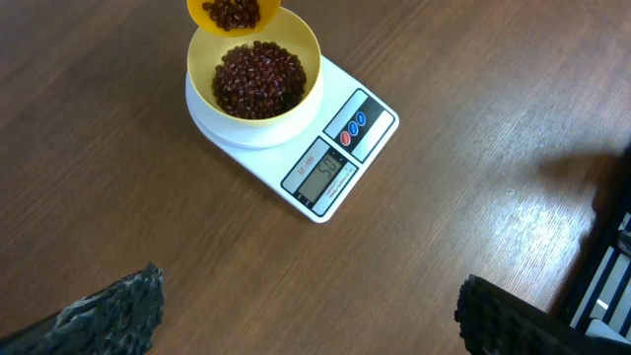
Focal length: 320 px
**Question:** Work out how far left or right the scale display at (324, 175) is from the claw. (in meters)
**Answer:** right: 0.009 meters

**Question:** how much further does the gripper need to advance to be level with the scale display at (324, 175)
(in meters)
**Answer:** 0.234 meters

